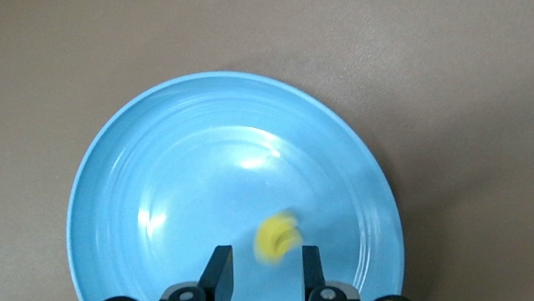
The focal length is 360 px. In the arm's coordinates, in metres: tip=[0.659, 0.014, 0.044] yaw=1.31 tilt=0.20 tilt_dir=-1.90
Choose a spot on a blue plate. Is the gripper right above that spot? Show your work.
Blue plate: at (212, 152)
Where the gripper would land: (284, 233)
Gap right in the picture ≈ -0.044 m
Gap up in the picture ≈ 0.046 m
Picture right, in the arm's axes = (cos(yaw), sin(yaw)) = (cos(1.31), sin(1.31)) = (0.258, 0.966)
Picture up, in the arm's axes = (-sin(yaw), cos(yaw)) = (-0.966, 0.258)
Move = gap right × picture right + gap up × picture up = -0.044 × (0.258, 0.966) + 0.046 × (-0.966, 0.258) = (-0.056, -0.031) m
New position = tip + move = (0.659, 0.014) + (-0.056, -0.031) = (0.603, -0.017) m
Distance to move = √((-0.056)² + (-0.031)²) = 0.064 m
Lined up (within 0.02 m)? 0.064 ≥ 0.02, so no
